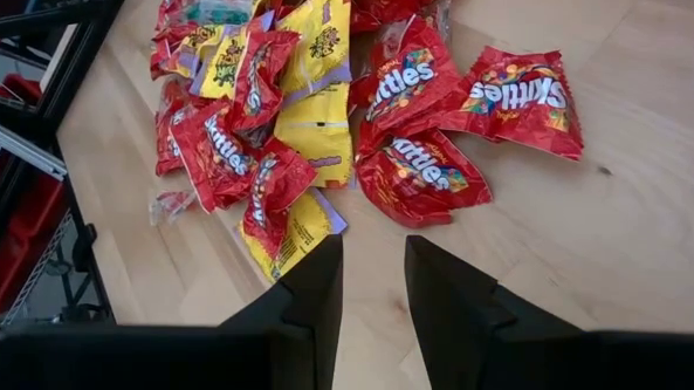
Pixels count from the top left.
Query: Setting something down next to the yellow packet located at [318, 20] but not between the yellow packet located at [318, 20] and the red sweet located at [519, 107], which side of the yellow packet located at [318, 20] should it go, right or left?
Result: left
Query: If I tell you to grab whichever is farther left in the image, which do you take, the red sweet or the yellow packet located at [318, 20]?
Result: the yellow packet
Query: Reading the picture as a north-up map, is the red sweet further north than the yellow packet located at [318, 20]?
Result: no
